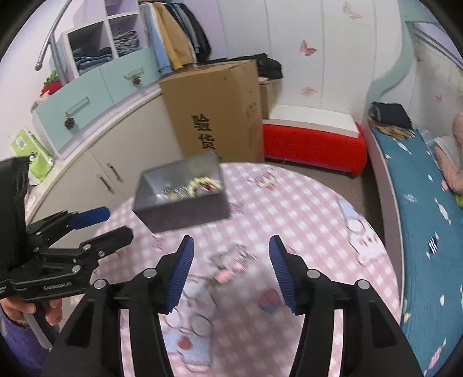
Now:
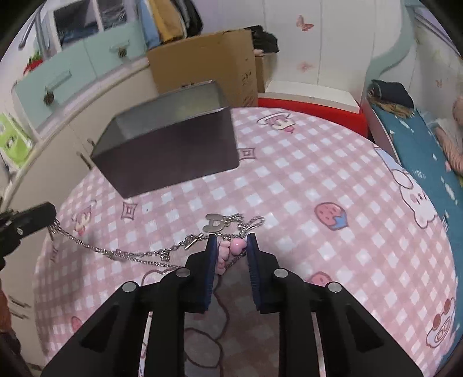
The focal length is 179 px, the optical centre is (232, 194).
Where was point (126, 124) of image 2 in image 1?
[152, 180]
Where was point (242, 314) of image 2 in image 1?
[225, 307]
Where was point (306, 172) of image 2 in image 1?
[275, 224]
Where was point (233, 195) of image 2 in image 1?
[226, 238]
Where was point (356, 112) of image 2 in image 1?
[356, 136]
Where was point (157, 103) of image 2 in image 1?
[175, 166]
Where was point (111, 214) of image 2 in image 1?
[144, 243]
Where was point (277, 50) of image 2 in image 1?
[281, 76]
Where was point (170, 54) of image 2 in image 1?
[181, 86]
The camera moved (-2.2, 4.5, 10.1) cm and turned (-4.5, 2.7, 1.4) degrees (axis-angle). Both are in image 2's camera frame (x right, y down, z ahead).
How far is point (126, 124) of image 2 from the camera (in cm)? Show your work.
In image 1: (152, 180)
Lens distortion: too large to triangulate
Estimated depth ≈ 19.7 cm
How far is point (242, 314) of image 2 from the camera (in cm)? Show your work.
In image 1: (225, 307)
Lens distortion: too large to triangulate
Estimated depth ≈ 10.2 cm
